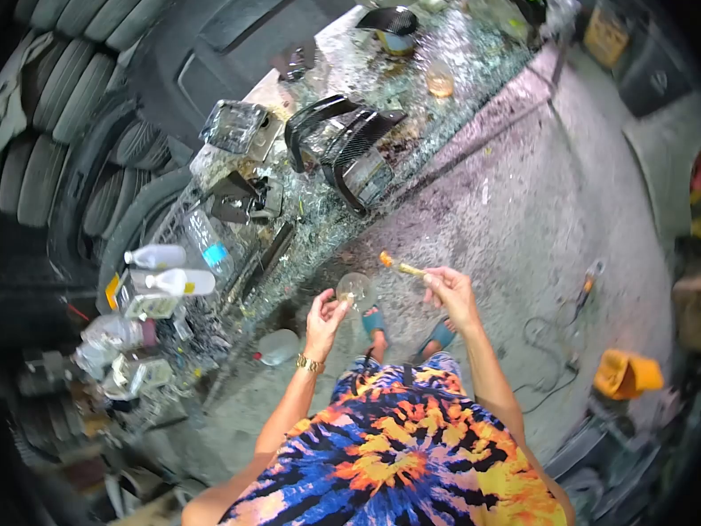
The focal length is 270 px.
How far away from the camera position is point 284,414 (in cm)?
42.1

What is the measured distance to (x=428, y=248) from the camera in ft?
4.35

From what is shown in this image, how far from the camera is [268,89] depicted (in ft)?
2.58

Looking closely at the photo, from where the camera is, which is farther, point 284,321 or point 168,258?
point 284,321

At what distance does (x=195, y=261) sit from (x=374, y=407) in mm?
839

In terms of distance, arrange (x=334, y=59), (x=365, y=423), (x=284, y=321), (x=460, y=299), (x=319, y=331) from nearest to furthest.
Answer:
(x=365, y=423) → (x=460, y=299) → (x=319, y=331) → (x=334, y=59) → (x=284, y=321)

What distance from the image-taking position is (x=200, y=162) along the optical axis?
2.814ft

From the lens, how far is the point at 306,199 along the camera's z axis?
0.75m

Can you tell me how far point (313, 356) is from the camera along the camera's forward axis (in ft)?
1.54

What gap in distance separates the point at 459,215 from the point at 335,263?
2.263 feet

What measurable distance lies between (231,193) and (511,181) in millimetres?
1295

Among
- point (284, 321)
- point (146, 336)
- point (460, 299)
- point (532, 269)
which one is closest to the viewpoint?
point (460, 299)

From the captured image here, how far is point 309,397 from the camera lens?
0.45 meters

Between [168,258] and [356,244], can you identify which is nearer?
[168,258]

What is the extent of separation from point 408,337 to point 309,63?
1235 mm

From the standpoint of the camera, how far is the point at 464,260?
4.180ft

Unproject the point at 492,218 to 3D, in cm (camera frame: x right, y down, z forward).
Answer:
(71.8, -21.6, 123.4)

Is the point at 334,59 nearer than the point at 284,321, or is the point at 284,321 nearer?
the point at 334,59

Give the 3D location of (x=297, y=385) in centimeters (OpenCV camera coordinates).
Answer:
(-8.9, 21.9, 44.7)

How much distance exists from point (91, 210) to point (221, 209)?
49.90 inches

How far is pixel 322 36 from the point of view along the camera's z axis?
0.72 metres

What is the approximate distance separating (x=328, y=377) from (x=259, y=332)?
19.26 inches

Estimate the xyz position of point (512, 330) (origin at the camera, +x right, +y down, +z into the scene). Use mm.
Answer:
(810, 327, 1158)
